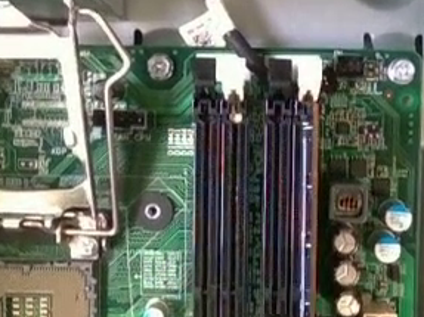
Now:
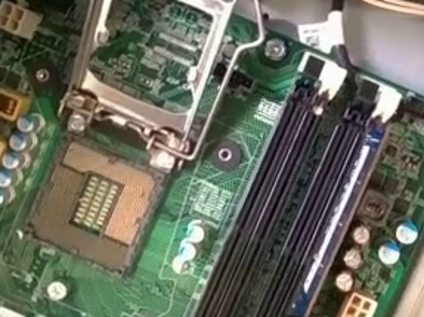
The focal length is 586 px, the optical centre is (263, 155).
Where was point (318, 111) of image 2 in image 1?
[237, 118]
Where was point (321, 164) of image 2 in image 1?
[265, 178]
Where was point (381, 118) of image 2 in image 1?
[311, 97]
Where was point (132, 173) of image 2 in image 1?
[55, 276]
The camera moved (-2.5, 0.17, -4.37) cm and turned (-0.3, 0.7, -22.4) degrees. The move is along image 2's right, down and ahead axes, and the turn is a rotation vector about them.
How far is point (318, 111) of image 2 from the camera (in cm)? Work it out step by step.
Match in image 1: (237, 118)
Lens distortion: small
Without the rotation = (237, 118) rotated by (0.3, -0.7, 22.4) degrees = (247, 106)
Parallax in x = 247 - 318 = -71 px
Pixels from centre = 247 - 263 = -16 px
Depth = (focal length * move right - pixels from centre * move ahead) / parallax = (586 * (-2.5) - (-16) * (-4.37)) / (-71) = (-1465 - 69.92) / (-71) = -1534.92 / (-71) = 21.6 cm
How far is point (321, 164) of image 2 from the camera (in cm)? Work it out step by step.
Match in image 1: (265, 178)
Lens distortion: small
Without the rotation = (265, 178) rotated by (0.3, -0.7, 22.4) degrees = (250, 173)
Parallax in x = 250 - 321 = -71 px
Pixels from centre = 250 - 263 = -13 px
Depth = (focal length * move right - pixels from centre * move ahead) / parallax = (586 * (-2.5) - (-13) * (-4.37)) / (-71) = (-1465 - 56.81) / (-71) = -1521.81 / (-71) = 21.4 cm
